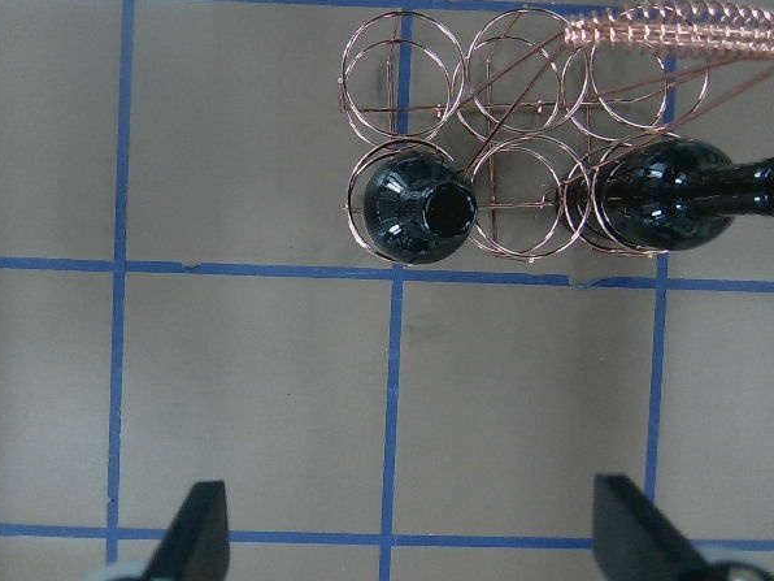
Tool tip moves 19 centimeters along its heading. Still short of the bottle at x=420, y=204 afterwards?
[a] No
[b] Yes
[a] No
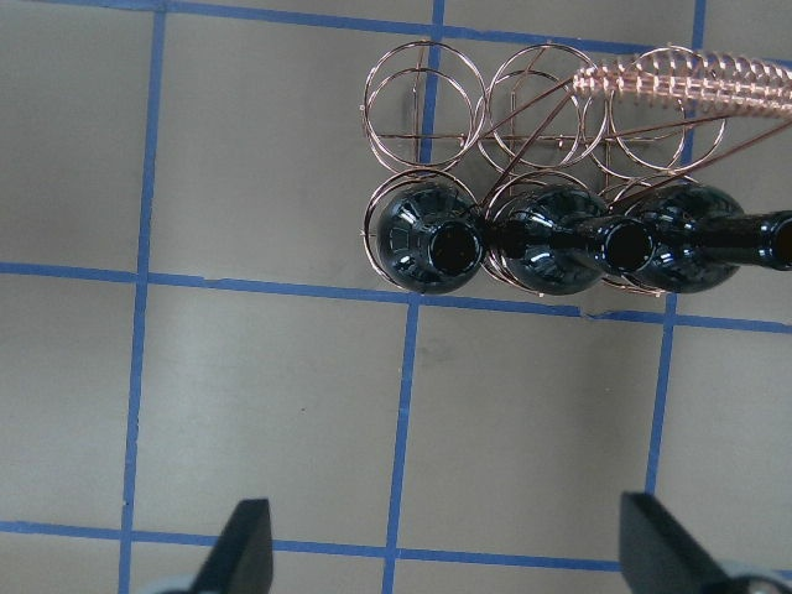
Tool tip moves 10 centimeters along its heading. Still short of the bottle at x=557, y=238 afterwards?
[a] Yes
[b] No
[a] Yes
